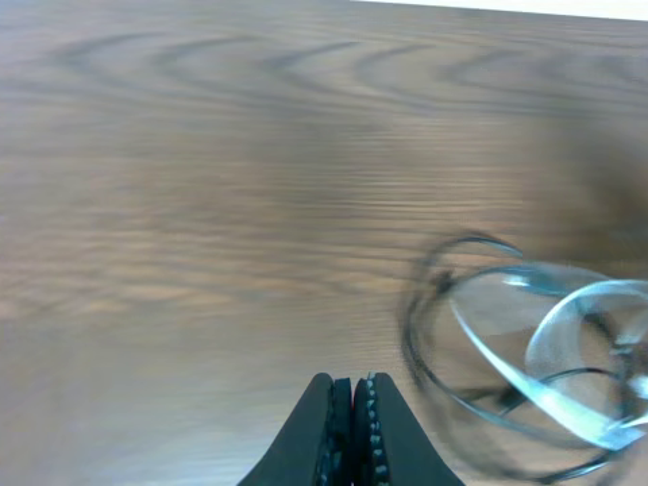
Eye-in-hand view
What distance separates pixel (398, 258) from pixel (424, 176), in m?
0.095
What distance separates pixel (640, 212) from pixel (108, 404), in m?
0.558
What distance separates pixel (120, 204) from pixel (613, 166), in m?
0.523
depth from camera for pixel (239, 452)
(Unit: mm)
350
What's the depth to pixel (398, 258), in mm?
416
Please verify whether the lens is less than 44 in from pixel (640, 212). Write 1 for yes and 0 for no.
1
